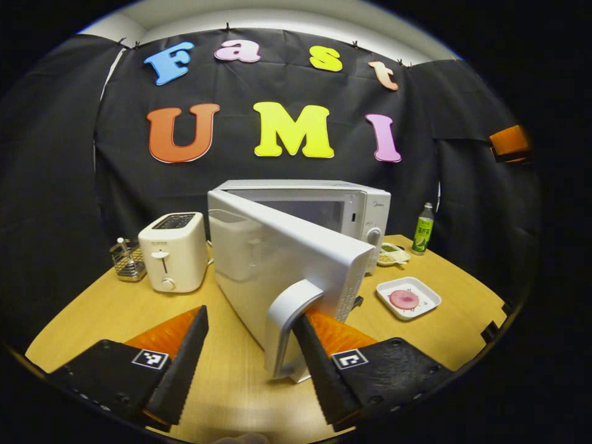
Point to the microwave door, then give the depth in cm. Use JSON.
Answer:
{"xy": [289, 265], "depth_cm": 15.5}

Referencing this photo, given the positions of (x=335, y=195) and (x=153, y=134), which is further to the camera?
(x=153, y=134)

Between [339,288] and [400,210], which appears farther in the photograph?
[400,210]

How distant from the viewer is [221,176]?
2.240ft

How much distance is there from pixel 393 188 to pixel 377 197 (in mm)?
581

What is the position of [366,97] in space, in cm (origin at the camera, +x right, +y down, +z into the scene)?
(40.3, -70.9, 77.1)

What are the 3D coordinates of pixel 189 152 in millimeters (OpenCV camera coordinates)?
(-387, -304, 621)

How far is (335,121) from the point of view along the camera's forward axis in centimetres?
77.3

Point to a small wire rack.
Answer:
(127, 260)

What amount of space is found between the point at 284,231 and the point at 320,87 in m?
0.933

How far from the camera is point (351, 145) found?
0.805 m

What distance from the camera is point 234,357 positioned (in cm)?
21.2

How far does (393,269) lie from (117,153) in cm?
108.8

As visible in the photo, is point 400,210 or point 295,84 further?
point 400,210

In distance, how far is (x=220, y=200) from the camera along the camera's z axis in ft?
0.882

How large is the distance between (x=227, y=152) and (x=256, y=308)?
2.145ft

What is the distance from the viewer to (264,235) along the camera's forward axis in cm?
18.0

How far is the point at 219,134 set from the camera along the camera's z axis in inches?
25.55

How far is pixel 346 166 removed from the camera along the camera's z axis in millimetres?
819

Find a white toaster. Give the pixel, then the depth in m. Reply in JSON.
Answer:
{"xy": [172, 250], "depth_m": 0.317}
